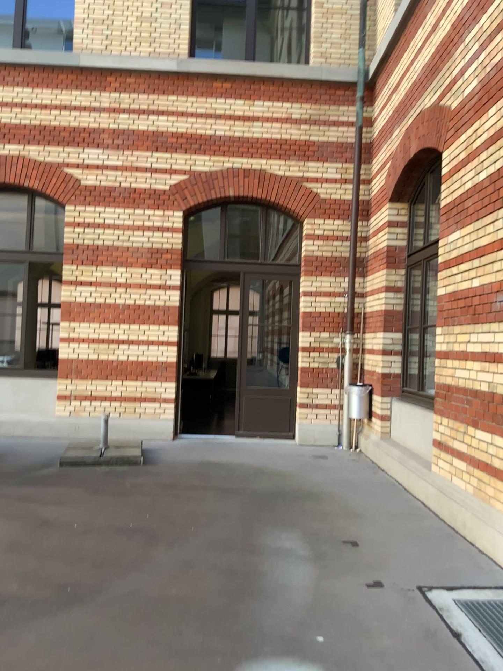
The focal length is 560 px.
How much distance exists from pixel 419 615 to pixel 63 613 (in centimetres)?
180

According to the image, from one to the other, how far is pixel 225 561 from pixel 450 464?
82.5 inches

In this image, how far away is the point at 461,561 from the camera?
3.53m

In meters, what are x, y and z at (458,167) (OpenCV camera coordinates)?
(1.67, -1.35, 4.52)

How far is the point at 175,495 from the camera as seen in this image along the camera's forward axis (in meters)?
4.88

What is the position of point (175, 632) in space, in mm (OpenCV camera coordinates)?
(-368, 1422, 2654)

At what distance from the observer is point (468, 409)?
4.23m

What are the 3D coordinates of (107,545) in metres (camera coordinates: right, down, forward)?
(-0.97, 1.41, 3.70)

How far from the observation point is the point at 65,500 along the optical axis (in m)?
4.59

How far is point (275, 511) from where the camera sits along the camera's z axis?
4539mm

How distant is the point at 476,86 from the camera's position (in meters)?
4.28

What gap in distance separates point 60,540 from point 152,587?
3.20 feet

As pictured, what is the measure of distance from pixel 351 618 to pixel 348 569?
2.04 feet

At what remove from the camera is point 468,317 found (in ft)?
14.1

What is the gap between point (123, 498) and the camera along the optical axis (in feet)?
15.6

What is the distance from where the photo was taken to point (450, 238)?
15.2 ft

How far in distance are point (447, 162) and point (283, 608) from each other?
3.67 metres
